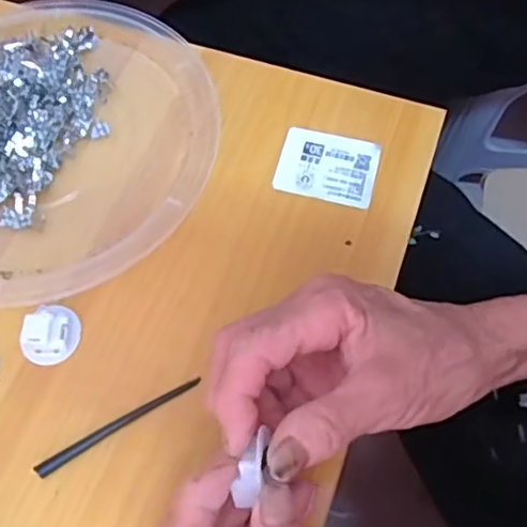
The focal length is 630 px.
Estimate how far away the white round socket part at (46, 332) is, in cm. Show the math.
Edges: (19, 335), (81, 335)
Real span across the line of sight ≈ 3.3 cm
Span in the image = 81 − 19 = 62 px
Distance = focal length × real span ÷ span in the image = 630 × 3.3 ÷ 62 = 33.5 cm
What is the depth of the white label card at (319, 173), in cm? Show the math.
Edges: (279, 156), (375, 178)
Real span across the line of sight ≈ 6.1 cm
Span in the image = √((375 − 279)² + (178 − 156)²) = 98 px
Distance = focal length × real span ÷ span in the image = 630 × 6.1 ÷ 98 = 39.2 cm
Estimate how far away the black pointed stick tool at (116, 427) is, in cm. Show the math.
Edges: (36, 474), (199, 376)
Real span across the line of sight ≈ 9.5 cm
Span in the image = √((199 − 36)² + (474 − 376)²) = 190 px
Distance = focal length × real span ÷ span in the image = 630 × 9.5 ÷ 190 = 31.5 cm
